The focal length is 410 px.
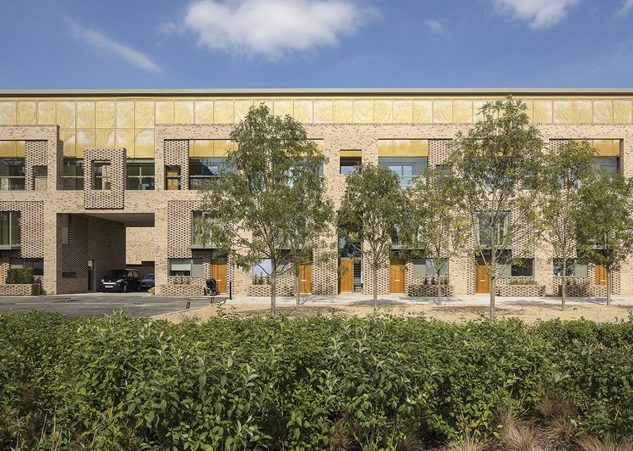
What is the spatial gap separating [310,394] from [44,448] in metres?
2.43

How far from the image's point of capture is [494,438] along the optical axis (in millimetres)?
4910

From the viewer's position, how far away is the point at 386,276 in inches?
1100

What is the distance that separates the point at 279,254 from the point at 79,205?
70.2 feet

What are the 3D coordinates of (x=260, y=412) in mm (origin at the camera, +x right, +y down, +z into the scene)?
(-534, 1768, 3893)

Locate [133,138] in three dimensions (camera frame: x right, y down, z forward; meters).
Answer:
(-14.35, -6.86, 32.31)

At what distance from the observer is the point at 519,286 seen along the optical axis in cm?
2742

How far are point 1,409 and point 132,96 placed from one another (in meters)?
33.4

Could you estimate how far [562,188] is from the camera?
20623mm

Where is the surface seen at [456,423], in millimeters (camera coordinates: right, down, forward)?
(1590, 2261, 4680)

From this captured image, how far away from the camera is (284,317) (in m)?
6.41

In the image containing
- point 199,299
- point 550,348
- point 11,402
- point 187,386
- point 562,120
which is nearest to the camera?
point 187,386

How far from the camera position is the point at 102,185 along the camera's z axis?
3039 cm

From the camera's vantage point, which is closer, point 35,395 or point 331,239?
point 35,395

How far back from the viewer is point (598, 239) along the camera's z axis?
1856 centimetres

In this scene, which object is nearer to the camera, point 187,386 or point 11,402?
point 187,386

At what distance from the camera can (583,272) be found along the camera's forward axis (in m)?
28.3

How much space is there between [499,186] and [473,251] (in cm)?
269

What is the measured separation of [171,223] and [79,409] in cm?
2496

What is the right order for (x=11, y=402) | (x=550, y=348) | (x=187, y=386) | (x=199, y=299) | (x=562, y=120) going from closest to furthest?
1. (x=187, y=386)
2. (x=11, y=402)
3. (x=550, y=348)
4. (x=199, y=299)
5. (x=562, y=120)

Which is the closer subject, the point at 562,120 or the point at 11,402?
the point at 11,402

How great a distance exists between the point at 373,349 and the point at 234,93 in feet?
102

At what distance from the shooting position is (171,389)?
3500 mm
